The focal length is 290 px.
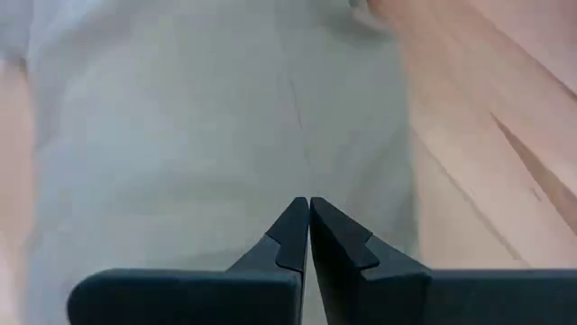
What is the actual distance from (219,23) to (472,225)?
0.790 feet

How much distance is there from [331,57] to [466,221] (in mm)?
144

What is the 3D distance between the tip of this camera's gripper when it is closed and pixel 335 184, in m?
0.09

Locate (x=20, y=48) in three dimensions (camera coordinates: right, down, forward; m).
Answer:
(-0.257, -0.111, 0.278)

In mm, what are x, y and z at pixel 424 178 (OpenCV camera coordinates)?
(87, 9, 184)

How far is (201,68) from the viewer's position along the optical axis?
237mm

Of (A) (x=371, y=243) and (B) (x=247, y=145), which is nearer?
(A) (x=371, y=243)

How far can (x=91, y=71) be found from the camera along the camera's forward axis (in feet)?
0.84

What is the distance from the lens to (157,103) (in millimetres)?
234

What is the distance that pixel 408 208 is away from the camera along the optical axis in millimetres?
181

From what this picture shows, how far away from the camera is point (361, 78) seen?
0.694ft

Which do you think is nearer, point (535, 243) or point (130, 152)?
point (535, 243)

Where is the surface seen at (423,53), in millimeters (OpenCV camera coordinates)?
(98, -79, 209)

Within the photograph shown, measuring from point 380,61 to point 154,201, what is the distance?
19.3 cm

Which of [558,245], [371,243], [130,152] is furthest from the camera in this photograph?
[130,152]

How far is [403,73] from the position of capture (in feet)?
0.68

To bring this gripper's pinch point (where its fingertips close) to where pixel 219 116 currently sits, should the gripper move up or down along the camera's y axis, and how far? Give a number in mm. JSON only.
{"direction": "up", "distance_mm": 54}

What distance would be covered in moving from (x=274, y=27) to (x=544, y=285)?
24.1 centimetres

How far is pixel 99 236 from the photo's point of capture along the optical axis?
21.0 cm

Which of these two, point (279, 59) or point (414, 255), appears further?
point (279, 59)

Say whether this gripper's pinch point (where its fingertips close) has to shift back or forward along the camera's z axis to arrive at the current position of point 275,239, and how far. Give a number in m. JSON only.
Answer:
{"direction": "back", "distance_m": 0.038}

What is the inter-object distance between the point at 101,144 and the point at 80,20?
0.14 m

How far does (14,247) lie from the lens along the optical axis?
0.717ft

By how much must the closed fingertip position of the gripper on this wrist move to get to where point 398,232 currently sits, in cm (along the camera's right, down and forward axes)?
(5.7, 2.3, 6.8)

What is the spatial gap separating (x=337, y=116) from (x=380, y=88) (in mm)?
36

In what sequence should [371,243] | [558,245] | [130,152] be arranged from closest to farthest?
[371,243], [558,245], [130,152]

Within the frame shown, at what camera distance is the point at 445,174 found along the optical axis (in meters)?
0.18
